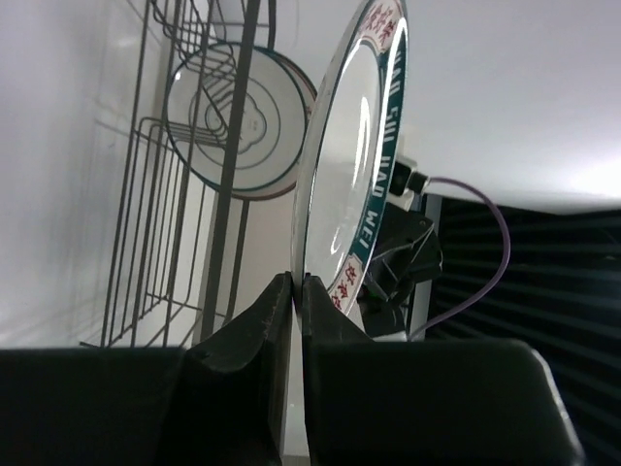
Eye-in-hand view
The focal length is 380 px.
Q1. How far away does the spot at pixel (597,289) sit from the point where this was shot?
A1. roughly 215.6 cm

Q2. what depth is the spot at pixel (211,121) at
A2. roughly 46.4 cm

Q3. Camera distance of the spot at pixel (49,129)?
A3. roughly 23.3 cm

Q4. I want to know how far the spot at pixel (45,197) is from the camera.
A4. roughly 24.1 cm

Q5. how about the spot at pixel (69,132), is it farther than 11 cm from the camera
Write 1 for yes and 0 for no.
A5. 1

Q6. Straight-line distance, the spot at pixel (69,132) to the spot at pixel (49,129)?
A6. roughly 2.4 cm

